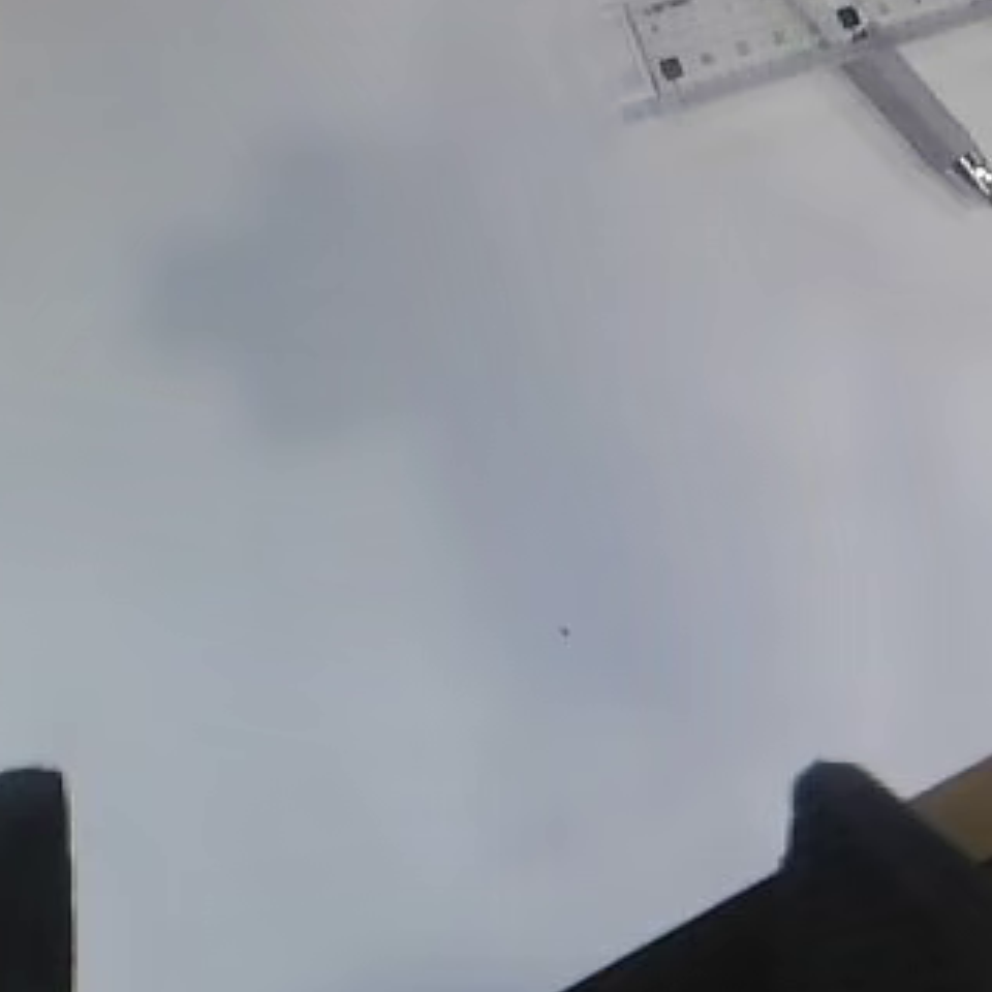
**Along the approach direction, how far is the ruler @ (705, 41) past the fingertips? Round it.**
Approx. 29 cm.

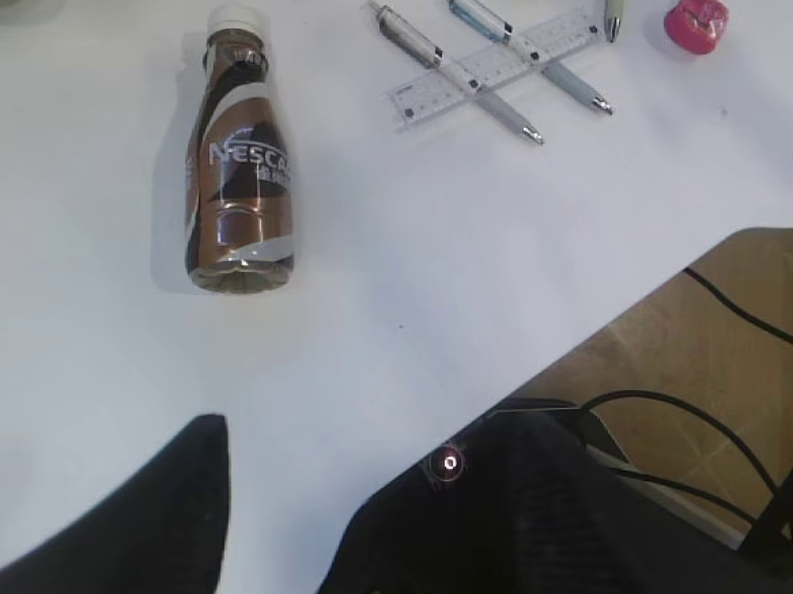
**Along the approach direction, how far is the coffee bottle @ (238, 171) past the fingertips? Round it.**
Approx. 24 cm.

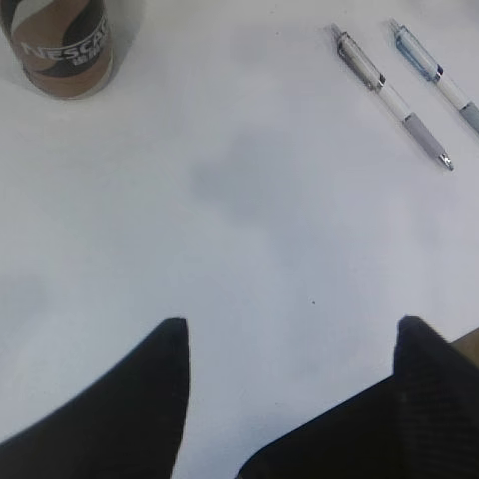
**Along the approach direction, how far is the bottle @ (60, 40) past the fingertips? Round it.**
Approx. 18 cm.

